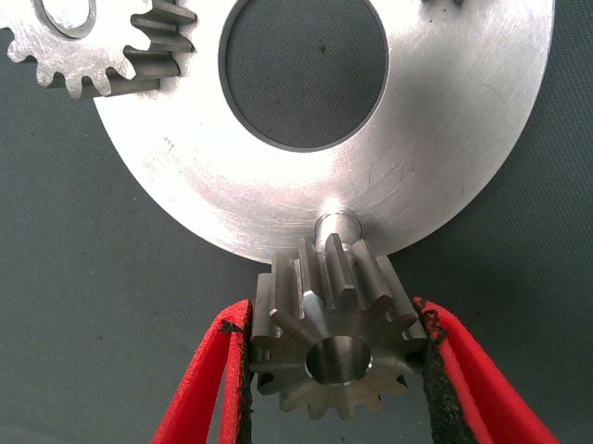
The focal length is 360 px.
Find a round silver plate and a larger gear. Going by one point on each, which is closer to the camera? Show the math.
Round silver plate: pixel (466, 64), depth: about 10.7 cm
Larger gear: pixel (336, 333), depth: about 8.0 cm
Comparison: 8.0 < 10.7
Closer: larger gear
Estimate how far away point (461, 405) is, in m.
0.065
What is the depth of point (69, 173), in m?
0.140
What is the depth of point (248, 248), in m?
0.136
